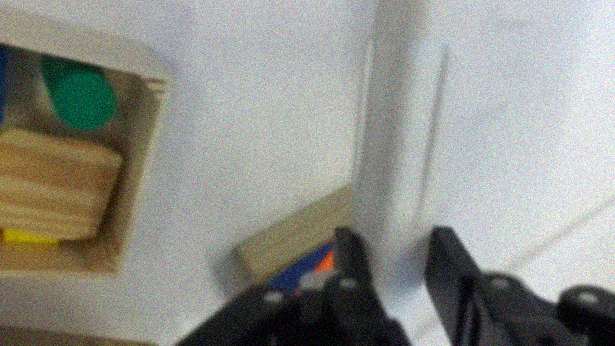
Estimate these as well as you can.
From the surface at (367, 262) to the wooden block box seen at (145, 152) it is 17.5 cm.
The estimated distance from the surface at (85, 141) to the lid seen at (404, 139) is 21.2 cm.
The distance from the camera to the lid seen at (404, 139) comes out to 14.4 cm.
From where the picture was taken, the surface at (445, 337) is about 19.5 cm away.
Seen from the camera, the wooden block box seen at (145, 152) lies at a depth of 28.9 cm.
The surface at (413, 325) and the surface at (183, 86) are 22.9 cm apart.
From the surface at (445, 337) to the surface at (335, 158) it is 24.2 cm.
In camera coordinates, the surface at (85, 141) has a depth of 29.2 cm.
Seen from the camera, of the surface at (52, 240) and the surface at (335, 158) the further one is the surface at (335, 158).
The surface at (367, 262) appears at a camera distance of 15.6 cm.
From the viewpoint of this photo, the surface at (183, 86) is 34.0 cm away.
